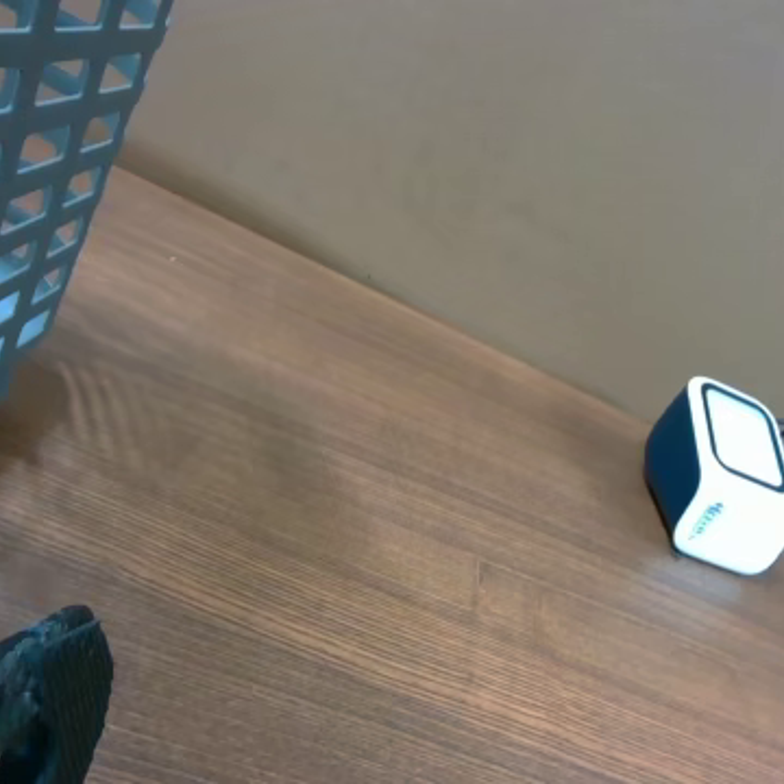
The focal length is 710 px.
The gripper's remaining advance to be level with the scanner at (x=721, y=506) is 0.330 m.
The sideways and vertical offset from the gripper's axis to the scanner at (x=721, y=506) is 0.177 m to the right and 0.210 m down.
